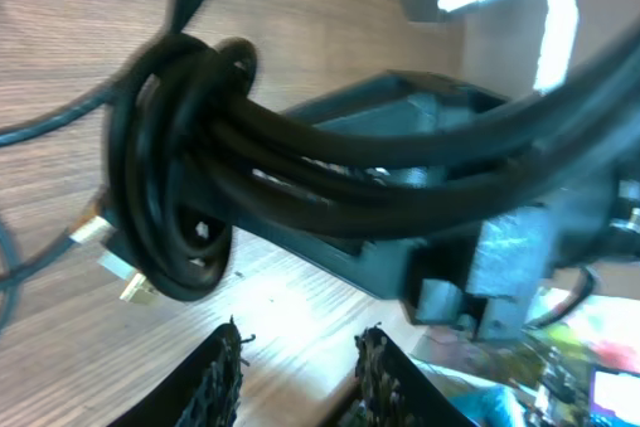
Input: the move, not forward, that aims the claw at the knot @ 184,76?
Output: 0.028 metres left; 0.056 metres up
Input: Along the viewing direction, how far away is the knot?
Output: roughly 0.097 metres
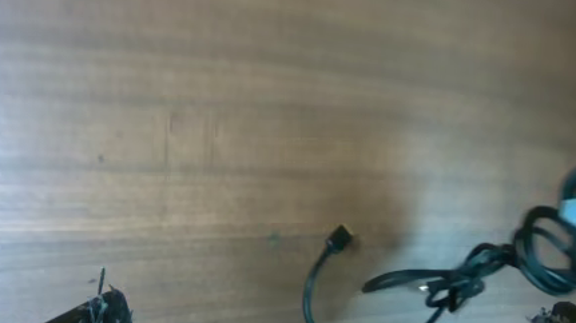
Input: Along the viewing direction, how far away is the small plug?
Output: roughly 0.403 metres
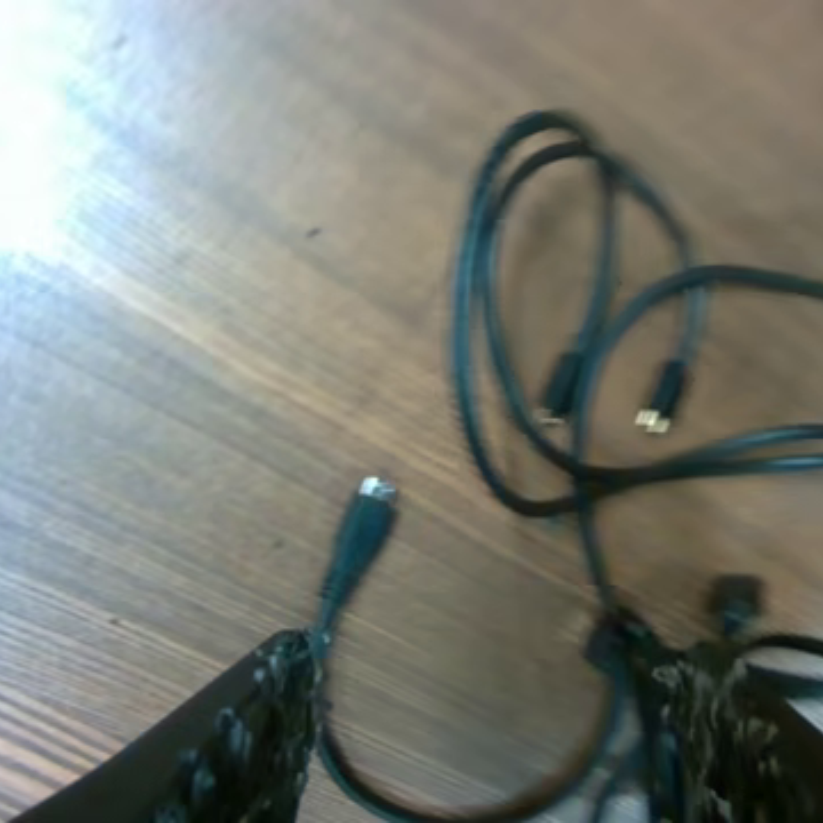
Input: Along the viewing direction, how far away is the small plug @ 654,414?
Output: roughly 0.289 metres
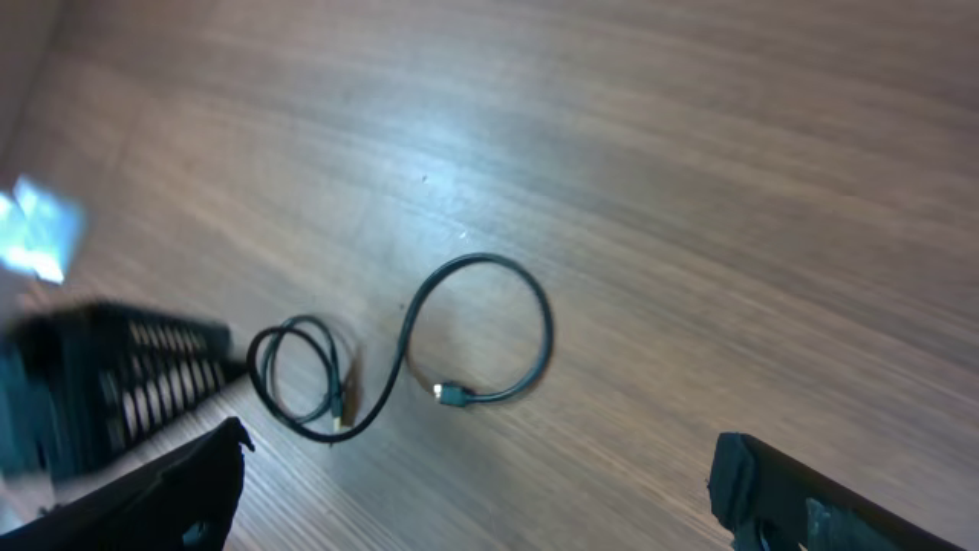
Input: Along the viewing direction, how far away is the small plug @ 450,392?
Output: roughly 0.366 metres
